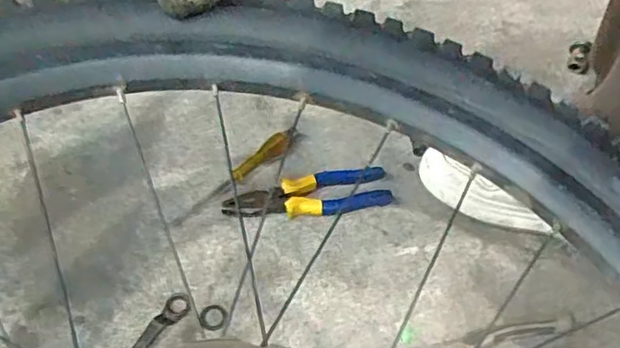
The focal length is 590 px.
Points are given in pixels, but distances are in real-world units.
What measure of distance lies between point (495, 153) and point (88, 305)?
0.43 meters

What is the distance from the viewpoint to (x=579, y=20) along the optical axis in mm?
896

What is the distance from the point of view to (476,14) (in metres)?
0.91

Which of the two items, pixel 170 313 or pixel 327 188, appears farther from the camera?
pixel 327 188

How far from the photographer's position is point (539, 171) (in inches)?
14.42

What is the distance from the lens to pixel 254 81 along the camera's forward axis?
378 mm

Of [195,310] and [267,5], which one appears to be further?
[195,310]

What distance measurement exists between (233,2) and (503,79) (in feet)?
0.59

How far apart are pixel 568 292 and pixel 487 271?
0.08 meters

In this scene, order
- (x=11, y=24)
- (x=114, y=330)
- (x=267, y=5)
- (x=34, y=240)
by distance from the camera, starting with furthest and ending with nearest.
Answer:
(x=34, y=240) > (x=114, y=330) > (x=267, y=5) > (x=11, y=24)

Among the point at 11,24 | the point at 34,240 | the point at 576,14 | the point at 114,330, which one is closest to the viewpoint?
the point at 11,24

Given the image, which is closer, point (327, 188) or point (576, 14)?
point (327, 188)

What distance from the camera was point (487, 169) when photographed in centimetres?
37.4

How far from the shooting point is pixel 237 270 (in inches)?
24.78

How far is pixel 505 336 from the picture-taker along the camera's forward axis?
1.907 feet

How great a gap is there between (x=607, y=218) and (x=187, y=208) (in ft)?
1.47

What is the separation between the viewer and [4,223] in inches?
25.51

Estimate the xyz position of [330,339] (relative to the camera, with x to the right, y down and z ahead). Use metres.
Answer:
(0.020, 0.163, 0.579)

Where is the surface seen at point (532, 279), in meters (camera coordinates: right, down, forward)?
(0.233, 0.111, 0.629)

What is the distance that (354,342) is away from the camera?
57.8 cm

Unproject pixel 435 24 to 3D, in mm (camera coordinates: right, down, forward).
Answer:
(185, -222, 897)

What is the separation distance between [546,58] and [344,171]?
36.7cm

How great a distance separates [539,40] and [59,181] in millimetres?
686
